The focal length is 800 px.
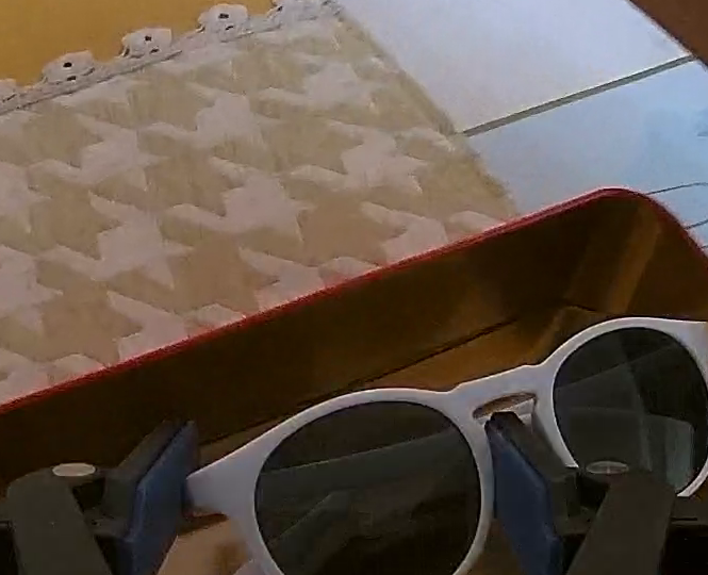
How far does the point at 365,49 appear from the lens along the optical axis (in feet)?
1.035

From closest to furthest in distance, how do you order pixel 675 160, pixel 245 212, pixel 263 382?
pixel 263 382
pixel 245 212
pixel 675 160

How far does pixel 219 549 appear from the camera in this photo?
196mm

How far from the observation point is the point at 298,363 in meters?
0.186

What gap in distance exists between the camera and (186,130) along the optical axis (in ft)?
0.944

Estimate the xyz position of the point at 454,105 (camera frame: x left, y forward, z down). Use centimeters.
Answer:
(-3.9, 30.1, -7.0)

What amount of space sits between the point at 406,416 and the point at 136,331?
0.122 m

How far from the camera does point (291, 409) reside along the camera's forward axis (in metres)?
0.202

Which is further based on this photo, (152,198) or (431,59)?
(431,59)

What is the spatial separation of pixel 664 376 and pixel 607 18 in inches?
9.33

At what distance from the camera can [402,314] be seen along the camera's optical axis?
0.190 metres

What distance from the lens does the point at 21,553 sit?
0.258 ft

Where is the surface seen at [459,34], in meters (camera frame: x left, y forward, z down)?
(-0.045, 0.328, -0.108)

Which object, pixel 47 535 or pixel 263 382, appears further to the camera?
pixel 263 382

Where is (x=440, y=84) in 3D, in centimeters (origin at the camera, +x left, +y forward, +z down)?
(-3.4, 30.7, -8.0)

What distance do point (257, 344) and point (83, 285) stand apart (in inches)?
3.94

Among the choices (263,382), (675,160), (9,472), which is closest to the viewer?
(9,472)

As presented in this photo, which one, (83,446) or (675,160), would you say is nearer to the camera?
(83,446)

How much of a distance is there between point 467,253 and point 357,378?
4.7 cm

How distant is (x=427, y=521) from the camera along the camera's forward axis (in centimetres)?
13.7

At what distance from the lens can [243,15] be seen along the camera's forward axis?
1.077 feet

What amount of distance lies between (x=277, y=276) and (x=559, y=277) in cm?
8.9

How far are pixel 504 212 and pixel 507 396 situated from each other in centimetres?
12.9
